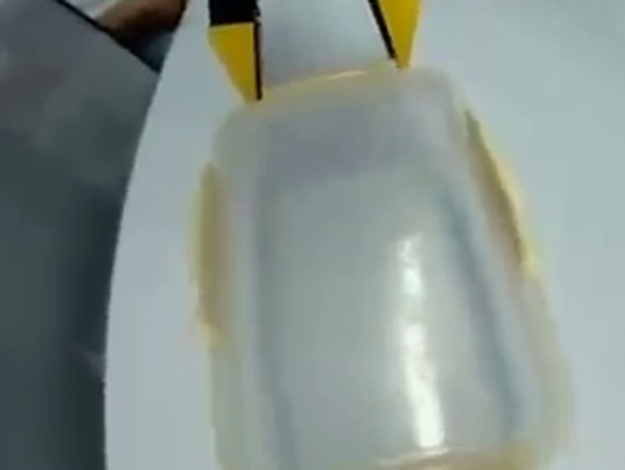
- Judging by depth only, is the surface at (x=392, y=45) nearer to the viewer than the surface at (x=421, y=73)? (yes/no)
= Yes
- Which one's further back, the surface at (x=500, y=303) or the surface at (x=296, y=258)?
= surface at (x=296, y=258)
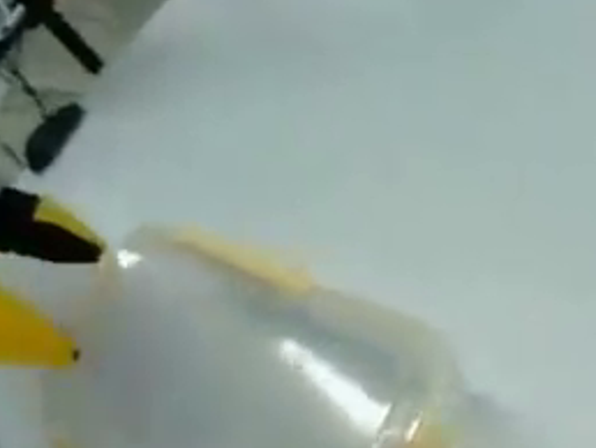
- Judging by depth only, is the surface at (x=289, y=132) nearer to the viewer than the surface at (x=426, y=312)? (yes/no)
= No
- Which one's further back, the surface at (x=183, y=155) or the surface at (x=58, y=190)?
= surface at (x=58, y=190)
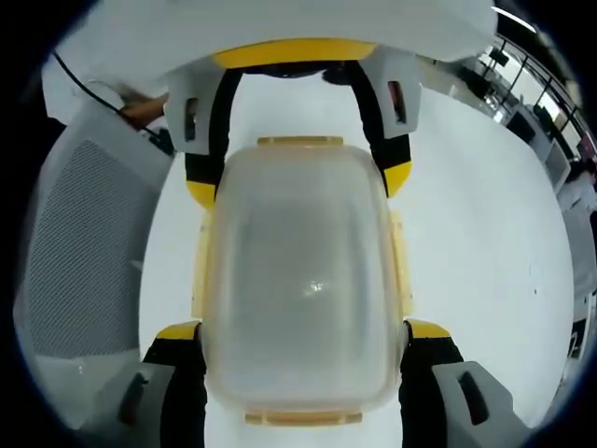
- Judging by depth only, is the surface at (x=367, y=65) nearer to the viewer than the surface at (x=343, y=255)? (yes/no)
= Yes
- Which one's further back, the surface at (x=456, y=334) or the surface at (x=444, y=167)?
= surface at (x=444, y=167)
